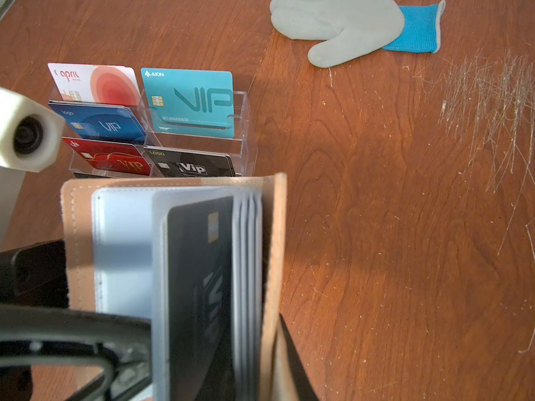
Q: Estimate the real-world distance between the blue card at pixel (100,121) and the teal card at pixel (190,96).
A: About 10.3 centimeters.
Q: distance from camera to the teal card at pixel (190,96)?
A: About 21.0 centimeters.
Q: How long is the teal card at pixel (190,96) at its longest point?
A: About 8.5 centimeters.
